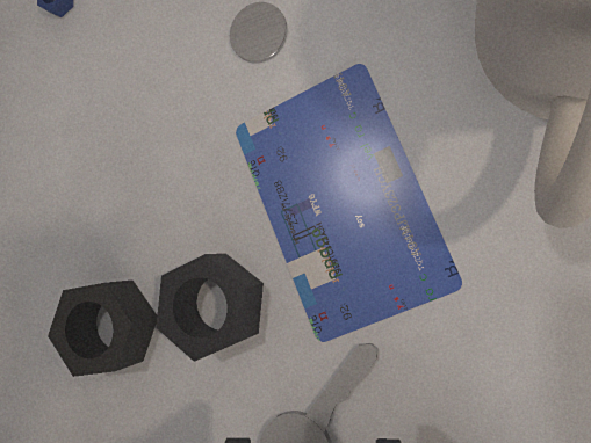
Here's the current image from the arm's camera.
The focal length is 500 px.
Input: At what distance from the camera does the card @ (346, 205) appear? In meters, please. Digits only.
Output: 0.176
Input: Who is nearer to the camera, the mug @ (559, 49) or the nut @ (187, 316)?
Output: mug
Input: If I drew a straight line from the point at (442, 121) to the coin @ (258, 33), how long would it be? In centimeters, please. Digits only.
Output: 7.6
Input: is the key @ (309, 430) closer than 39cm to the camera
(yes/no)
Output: yes
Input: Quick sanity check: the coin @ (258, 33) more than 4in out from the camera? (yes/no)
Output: yes
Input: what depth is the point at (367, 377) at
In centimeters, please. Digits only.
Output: 17.1
